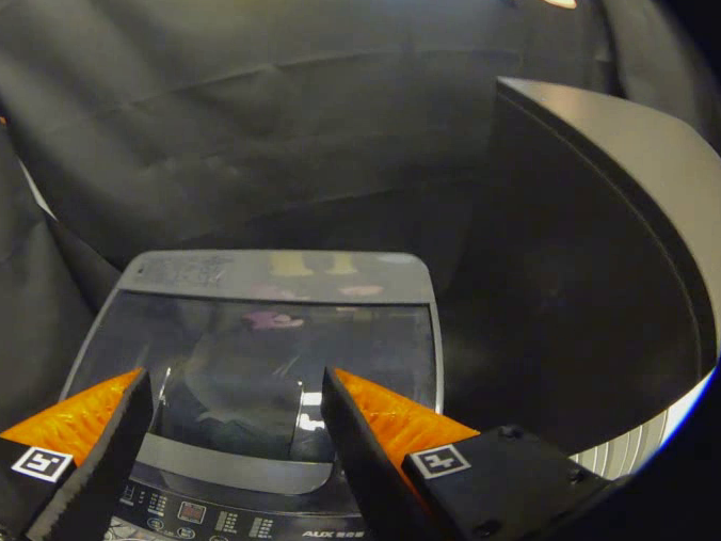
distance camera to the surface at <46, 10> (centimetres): 24.9
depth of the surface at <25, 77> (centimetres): 31.0
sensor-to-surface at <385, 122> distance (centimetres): 69.4
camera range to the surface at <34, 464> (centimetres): 4.4
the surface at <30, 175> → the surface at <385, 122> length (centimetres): 76.9
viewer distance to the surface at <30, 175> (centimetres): 43.5
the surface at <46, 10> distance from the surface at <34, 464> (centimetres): 78.2
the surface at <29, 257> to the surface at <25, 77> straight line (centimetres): 42.8
